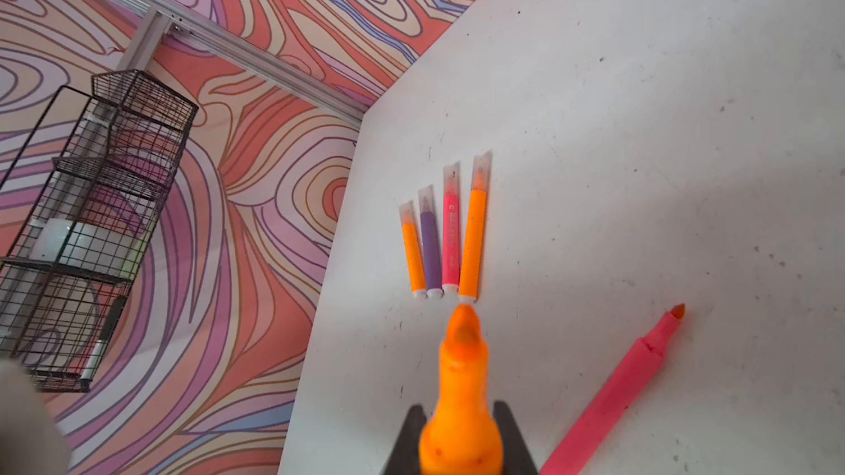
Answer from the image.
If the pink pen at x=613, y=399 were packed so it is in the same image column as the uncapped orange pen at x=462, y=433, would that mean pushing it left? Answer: yes
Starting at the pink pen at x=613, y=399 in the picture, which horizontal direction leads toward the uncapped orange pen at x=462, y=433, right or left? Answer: left
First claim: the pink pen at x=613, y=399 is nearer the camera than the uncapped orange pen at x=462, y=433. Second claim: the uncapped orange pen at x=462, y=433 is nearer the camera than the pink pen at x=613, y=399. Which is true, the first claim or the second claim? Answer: the second claim
